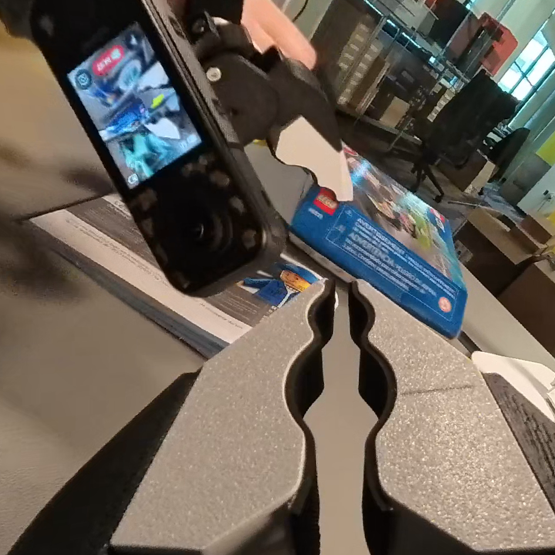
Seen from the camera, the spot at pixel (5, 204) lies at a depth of 23cm.
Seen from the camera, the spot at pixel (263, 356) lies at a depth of 10cm.
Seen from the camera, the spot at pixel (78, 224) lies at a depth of 24cm.
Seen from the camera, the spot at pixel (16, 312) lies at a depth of 19cm.
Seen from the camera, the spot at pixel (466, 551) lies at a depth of 6cm.
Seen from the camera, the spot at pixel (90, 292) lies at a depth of 21cm.
